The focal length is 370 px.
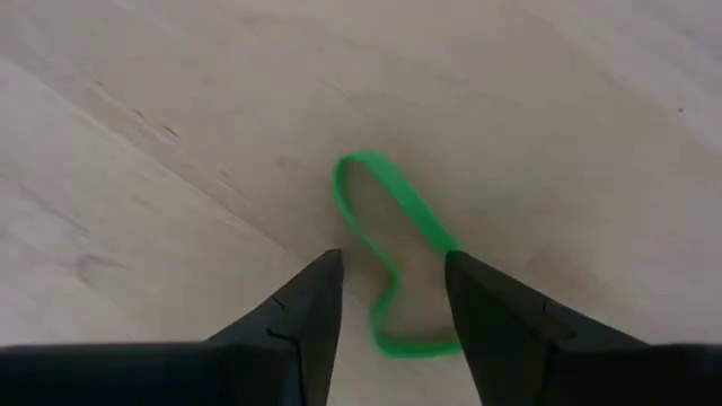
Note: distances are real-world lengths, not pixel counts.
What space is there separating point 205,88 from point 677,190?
139 millimetres

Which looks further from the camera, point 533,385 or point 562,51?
point 562,51

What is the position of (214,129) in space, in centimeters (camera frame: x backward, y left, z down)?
(-10.8, 4.3, -2.2)

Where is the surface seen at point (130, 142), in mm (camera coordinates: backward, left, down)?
(-109, 69, -19)

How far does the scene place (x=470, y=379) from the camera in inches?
4.49

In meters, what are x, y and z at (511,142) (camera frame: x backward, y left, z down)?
(-0.104, -0.043, -0.018)

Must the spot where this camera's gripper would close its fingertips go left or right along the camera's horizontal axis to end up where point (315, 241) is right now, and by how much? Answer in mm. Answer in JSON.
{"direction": "left", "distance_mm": 25}

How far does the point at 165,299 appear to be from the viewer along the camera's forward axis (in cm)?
11.5

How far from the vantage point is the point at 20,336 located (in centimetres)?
11.8

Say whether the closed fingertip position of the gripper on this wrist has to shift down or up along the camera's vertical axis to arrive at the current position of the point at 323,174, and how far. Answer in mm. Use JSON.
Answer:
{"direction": "up", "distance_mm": 28}

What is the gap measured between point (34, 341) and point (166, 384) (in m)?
0.12

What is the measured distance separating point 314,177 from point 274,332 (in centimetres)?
5.5

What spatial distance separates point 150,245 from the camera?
113 mm

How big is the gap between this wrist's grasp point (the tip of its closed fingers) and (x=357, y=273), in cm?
1.2

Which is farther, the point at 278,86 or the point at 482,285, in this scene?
the point at 278,86

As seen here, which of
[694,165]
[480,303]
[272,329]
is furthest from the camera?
[694,165]

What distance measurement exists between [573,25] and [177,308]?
0.14 metres

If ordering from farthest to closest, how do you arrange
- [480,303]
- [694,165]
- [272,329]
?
[694,165] → [480,303] → [272,329]

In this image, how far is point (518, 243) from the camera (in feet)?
0.35

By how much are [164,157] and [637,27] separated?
0.14 meters

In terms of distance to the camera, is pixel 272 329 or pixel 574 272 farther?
pixel 574 272

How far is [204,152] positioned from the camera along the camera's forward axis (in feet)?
0.36

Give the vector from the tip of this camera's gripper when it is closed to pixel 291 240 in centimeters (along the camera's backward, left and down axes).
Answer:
(-0.2, 3.2, -0.8)

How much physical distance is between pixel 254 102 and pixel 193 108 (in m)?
0.02

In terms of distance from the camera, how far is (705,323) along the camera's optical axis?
10.9 cm

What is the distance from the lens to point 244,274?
0.370 feet

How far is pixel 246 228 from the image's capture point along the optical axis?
111mm
